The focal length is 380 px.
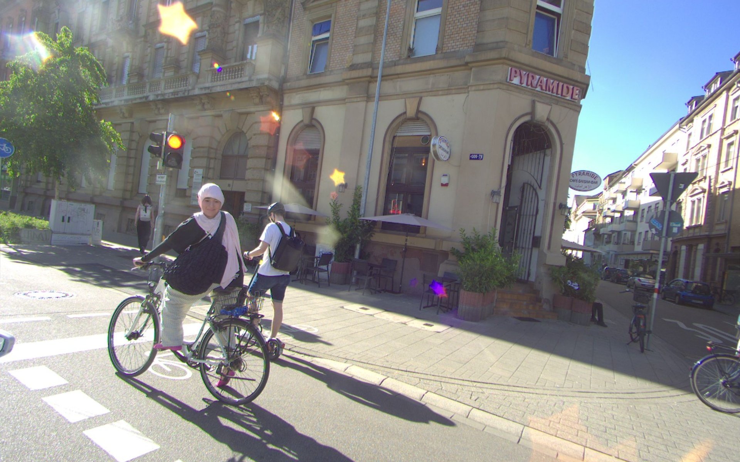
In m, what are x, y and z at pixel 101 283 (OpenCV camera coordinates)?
(-5.49, 0.83, 7.75)

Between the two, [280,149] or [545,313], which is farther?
[280,149]

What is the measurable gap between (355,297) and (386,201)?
11.2 ft

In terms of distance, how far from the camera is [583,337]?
8222mm

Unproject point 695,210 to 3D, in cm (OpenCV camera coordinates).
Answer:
(2638, -243, 3097)

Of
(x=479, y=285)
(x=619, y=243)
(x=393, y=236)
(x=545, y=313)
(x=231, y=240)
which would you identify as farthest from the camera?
(x=619, y=243)

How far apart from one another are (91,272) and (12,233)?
5.97 metres

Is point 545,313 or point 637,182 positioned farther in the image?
point 637,182

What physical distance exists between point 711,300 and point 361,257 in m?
21.2

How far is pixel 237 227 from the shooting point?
3.33m

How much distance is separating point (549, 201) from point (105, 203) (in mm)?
21794

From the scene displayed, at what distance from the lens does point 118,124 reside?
20092 mm

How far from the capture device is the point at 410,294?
10816 millimetres

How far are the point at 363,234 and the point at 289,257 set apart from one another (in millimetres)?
6618

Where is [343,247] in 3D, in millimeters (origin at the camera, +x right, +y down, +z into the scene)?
(-827, 171, 11036)

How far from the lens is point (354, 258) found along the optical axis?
993 cm

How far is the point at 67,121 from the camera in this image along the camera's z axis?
1342cm

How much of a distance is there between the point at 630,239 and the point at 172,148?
57.4m

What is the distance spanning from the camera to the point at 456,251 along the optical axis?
9.84 meters

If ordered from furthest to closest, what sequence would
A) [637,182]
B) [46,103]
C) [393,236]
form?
[637,182]
[46,103]
[393,236]

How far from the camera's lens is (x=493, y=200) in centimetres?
978

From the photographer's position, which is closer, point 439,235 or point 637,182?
point 439,235

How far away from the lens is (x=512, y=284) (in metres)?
10.3
